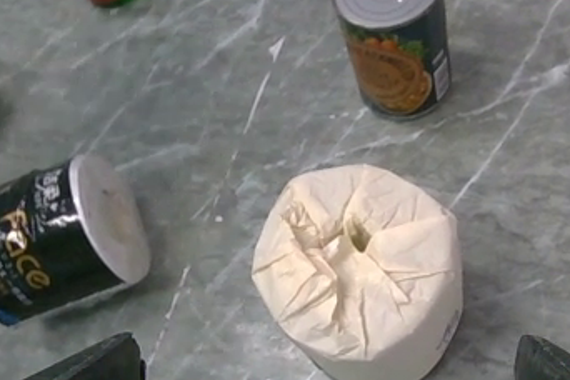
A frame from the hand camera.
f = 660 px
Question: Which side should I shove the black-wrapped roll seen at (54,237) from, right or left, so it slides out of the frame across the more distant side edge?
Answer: left

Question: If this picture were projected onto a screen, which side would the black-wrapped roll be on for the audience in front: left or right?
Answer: left

